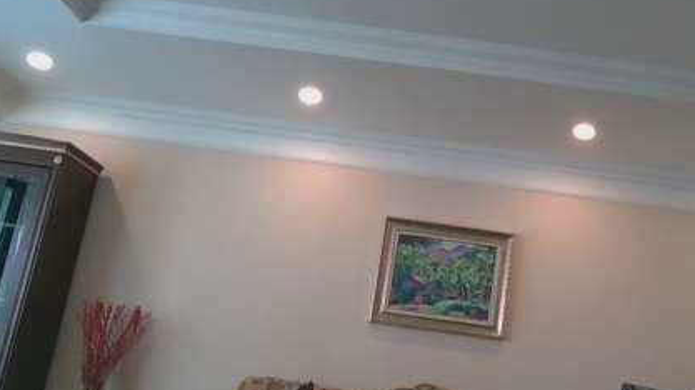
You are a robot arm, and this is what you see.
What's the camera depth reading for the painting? It's 13.0 ft away.
